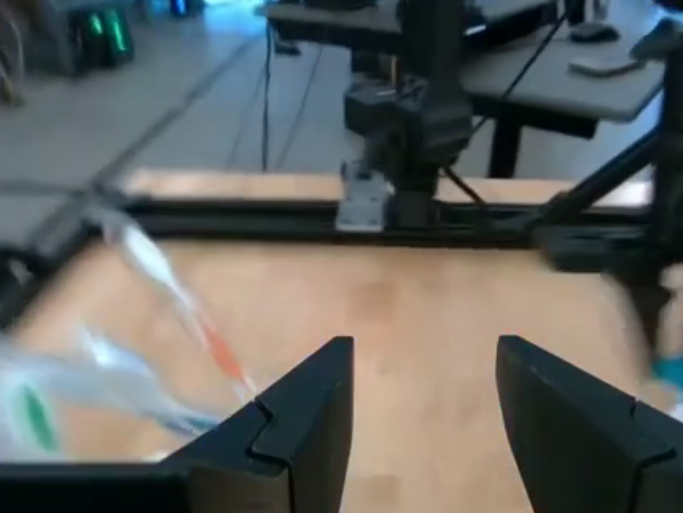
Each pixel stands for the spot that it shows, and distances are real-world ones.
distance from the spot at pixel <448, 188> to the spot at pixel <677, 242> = 416 millimeters
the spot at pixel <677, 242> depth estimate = 277 millimeters
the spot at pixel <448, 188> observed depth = 682 millimeters
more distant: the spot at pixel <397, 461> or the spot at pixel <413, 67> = the spot at pixel <413, 67>
